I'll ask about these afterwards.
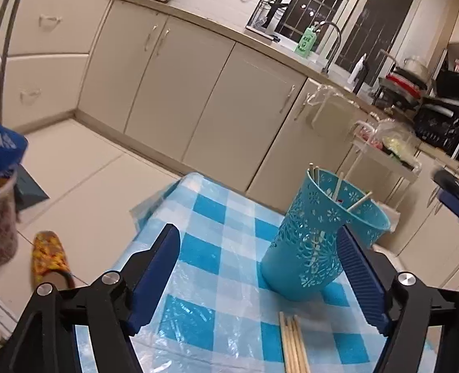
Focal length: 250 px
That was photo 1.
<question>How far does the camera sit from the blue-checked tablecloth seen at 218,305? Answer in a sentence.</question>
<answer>The camera is separated from the blue-checked tablecloth seen at 218,305 by 27.4 cm.</answer>
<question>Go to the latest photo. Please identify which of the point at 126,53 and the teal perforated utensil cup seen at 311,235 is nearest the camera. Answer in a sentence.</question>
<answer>Between the point at 126,53 and the teal perforated utensil cup seen at 311,235, the one more in the foreground is the teal perforated utensil cup seen at 311,235.</answer>
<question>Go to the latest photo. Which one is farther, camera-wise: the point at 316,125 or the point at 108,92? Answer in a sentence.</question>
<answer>Between the point at 316,125 and the point at 108,92, the more distant from the lens is the point at 108,92.</answer>
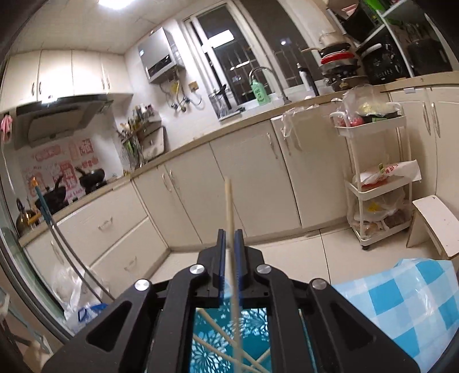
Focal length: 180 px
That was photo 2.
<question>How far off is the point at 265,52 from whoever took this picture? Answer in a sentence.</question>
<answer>Measured from the camera, the point at 265,52 is 121.0 cm away.</answer>
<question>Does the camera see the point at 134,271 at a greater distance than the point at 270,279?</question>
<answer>Yes</answer>
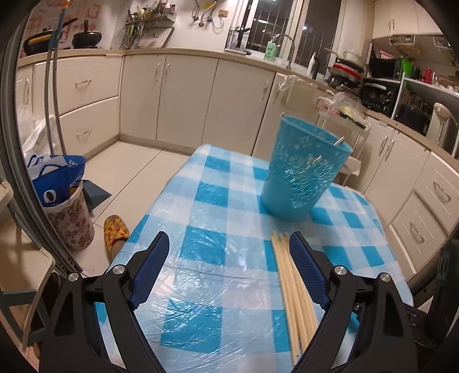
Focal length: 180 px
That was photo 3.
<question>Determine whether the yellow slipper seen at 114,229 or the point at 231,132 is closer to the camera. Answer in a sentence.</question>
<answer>For the yellow slipper seen at 114,229 versus the point at 231,132, closer to the camera is the yellow slipper seen at 114,229.</answer>
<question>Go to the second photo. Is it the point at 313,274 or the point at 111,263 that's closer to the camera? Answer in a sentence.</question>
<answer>Looking at the point at 313,274 and the point at 111,263, what sits nearer the lens is the point at 313,274.</answer>
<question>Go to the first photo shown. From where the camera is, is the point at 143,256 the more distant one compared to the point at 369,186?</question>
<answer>No</answer>
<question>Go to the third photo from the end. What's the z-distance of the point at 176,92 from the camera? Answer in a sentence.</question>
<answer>The image puts the point at 176,92 at a depth of 117.6 cm.</answer>
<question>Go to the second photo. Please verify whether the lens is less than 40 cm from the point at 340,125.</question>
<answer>No</answer>
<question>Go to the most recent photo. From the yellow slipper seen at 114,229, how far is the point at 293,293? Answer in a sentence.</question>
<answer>A string stretched from the yellow slipper seen at 114,229 to the point at 293,293 would measure 62.4 cm.</answer>
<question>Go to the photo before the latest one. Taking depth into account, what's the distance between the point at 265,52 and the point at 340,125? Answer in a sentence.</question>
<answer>From the point at 265,52 to the point at 340,125 it is 114.3 cm.</answer>
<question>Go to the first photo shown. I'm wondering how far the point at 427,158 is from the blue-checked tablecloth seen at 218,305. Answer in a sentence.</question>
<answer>Taking depth into account, the blue-checked tablecloth seen at 218,305 and the point at 427,158 are 130.1 cm apart.</answer>
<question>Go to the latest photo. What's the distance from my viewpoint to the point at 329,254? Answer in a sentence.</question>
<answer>From where the picture was taken, the point at 329,254 is about 25.4 cm away.</answer>
